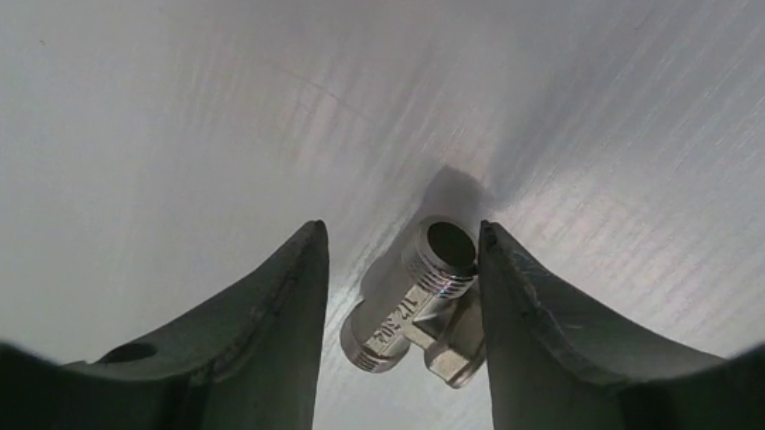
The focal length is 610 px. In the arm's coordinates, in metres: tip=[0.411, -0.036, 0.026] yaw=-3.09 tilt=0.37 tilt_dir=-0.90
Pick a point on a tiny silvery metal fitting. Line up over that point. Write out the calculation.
Tiny silvery metal fitting: pixel (422, 303)
Spot straight below the gripper: (414, 202)
Offset right in the picture: about 0.005 m
Offset up in the picture: about -0.018 m
Picture right, in the arm's axes = (cos(yaw), sin(yaw)) = (cos(-3.09), sin(-3.09)) = (-0.999, -0.052)
Picture up, in the arm's axes = (-sin(yaw), cos(yaw)) = (0.052, -0.999)
Move = offset right * picture right + offset up * picture up = 0.005 * (-0.999, -0.052) + (-0.018) * (0.052, -0.999) = (-0.006, 0.018) m
Goal = tip + move = (0.411, -0.036) + (-0.006, 0.018) = (0.405, -0.018) m
Distance to move = sqrt((-0.006)^2 + 0.018^2) = 0.019 m
Lined up before moving (within 0.02 m)? 0.019 < 0.02, so yes
